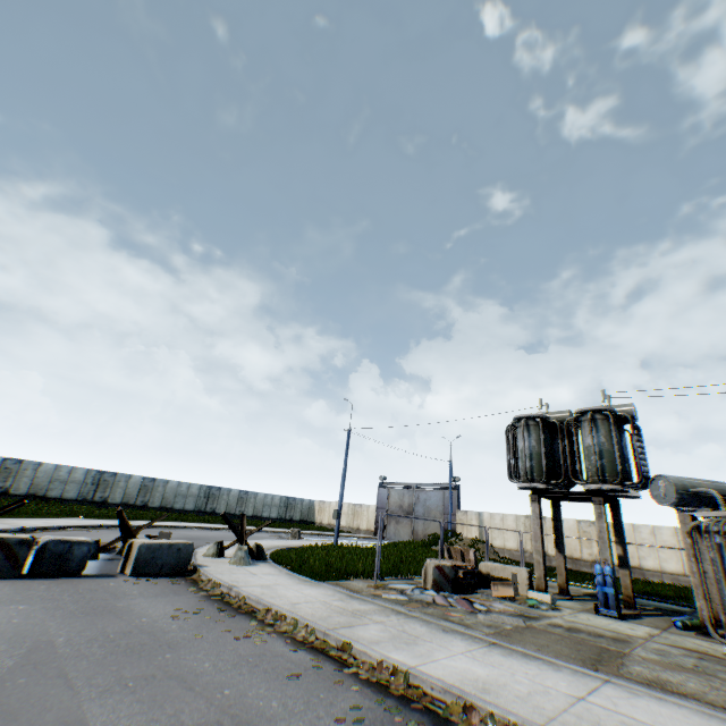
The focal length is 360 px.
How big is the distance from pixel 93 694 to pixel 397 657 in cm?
406

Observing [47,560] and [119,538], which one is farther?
[119,538]

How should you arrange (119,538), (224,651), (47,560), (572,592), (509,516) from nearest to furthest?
(224,651), (47,560), (119,538), (572,592), (509,516)

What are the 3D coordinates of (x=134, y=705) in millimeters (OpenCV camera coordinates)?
(-2538, 3798, 4031)

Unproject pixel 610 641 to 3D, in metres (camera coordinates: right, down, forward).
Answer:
(5.60, 6.29, 8.20)

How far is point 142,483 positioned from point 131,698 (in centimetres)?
4017

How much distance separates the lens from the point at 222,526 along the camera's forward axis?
29703 millimetres

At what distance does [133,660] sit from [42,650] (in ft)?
4.17

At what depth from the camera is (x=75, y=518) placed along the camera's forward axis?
2209cm

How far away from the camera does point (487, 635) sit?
7523 mm

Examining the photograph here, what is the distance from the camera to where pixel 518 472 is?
16.1 metres

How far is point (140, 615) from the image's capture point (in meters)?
6.96

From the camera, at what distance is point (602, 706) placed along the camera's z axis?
4.87m

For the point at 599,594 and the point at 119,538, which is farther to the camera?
the point at 119,538

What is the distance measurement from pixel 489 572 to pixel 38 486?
126 ft

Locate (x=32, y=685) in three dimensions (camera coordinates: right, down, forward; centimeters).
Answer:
(-381, 372, 418)

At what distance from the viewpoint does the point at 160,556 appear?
10688 mm

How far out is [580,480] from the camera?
14328 millimetres

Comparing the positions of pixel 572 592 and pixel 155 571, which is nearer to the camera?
pixel 155 571

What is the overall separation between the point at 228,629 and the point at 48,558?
582cm

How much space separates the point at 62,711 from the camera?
12.4 feet

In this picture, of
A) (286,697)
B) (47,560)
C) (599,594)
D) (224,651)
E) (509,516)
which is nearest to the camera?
(286,697)

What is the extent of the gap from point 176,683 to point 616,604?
40.6 feet
